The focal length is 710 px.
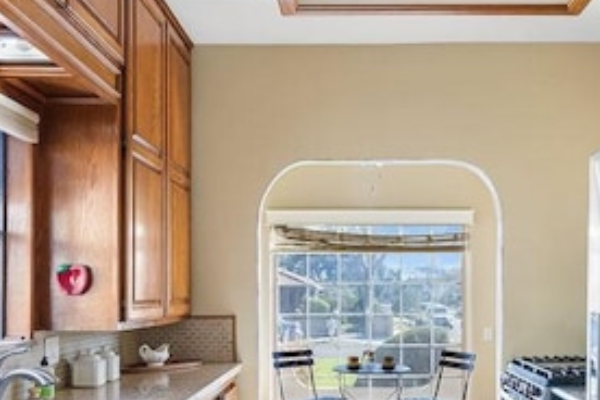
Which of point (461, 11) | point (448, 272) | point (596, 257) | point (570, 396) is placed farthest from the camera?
point (448, 272)

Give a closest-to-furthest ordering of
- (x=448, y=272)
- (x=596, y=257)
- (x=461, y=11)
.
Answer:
(x=596, y=257) → (x=461, y=11) → (x=448, y=272)

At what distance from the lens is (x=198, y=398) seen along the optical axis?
9.25ft

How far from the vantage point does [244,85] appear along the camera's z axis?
13.6 ft

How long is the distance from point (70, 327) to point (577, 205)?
8.97 ft

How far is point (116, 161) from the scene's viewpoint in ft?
9.83

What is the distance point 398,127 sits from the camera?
4.02 metres

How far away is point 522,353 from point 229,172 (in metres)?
1.96

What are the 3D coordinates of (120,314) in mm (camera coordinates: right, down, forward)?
(-728, 475, 2937)

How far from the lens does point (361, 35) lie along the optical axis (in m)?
3.95

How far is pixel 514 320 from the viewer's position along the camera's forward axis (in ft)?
12.9

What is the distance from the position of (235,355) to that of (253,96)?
146cm

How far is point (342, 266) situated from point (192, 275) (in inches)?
121

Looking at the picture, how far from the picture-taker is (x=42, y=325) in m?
2.88

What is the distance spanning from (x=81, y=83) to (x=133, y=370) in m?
1.57

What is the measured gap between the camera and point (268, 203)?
689cm

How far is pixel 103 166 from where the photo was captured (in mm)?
3001

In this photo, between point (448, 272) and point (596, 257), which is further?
point (448, 272)

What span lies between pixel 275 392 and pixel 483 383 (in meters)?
2.01

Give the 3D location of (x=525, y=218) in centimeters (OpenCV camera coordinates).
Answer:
(128, 11, 394)

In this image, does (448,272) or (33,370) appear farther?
(448,272)

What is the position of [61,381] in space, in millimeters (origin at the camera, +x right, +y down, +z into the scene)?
(-1041, 805, 3138)
